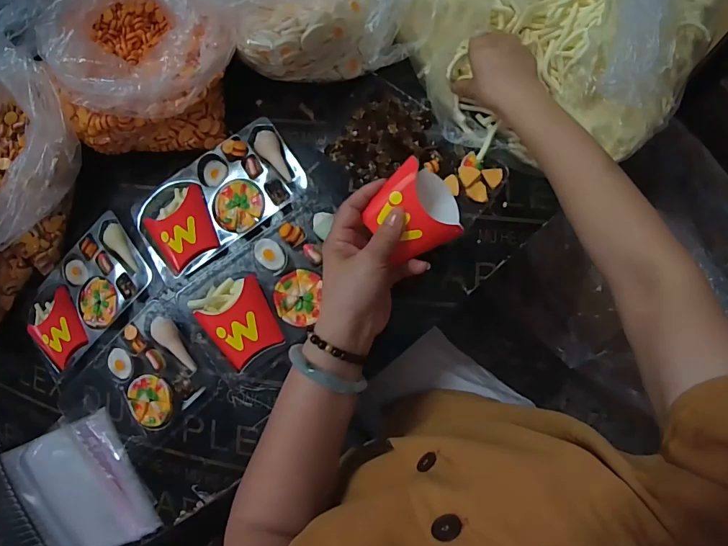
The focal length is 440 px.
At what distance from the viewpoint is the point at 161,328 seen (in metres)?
0.437

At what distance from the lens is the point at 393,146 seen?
46.2cm

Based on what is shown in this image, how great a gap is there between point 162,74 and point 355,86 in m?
0.232

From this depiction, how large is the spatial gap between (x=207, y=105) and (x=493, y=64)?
326 millimetres

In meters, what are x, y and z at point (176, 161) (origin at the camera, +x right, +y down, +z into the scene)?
(-0.232, -0.127, 0.494)

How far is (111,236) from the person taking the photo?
0.459 m

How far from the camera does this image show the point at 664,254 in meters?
0.280

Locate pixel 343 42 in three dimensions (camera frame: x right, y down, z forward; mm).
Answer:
(-28, -248, 436)

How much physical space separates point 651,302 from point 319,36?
0.395 metres

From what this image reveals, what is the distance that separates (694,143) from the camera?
2.256ft

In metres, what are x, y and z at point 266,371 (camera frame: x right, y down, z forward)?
(-0.102, 0.103, 0.445)

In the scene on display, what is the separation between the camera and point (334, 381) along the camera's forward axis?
34.3 centimetres

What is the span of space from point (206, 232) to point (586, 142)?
387 millimetres

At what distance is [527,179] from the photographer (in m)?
0.467

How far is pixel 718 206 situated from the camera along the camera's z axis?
0.708 metres

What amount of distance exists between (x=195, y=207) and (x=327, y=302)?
0.205 meters

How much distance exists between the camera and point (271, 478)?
0.343 m

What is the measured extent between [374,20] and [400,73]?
0.153m
